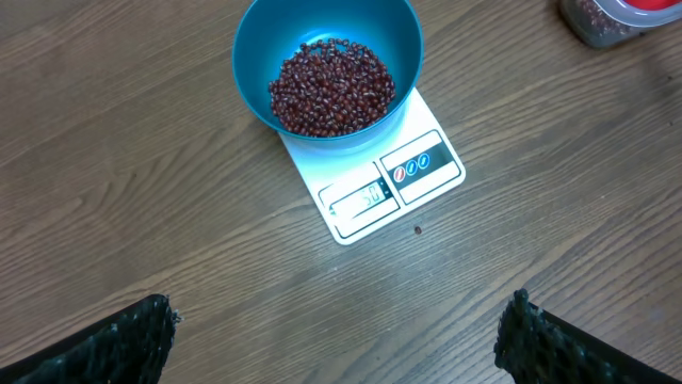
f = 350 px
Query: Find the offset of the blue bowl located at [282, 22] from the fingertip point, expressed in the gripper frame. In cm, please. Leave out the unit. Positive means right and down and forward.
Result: (-6.1, -7.3, +31.8)
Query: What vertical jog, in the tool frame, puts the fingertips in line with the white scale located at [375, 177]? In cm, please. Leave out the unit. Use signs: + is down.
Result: +7.1
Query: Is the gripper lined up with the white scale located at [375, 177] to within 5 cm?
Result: No.
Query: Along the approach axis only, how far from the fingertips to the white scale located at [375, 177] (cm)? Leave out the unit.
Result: 25.8
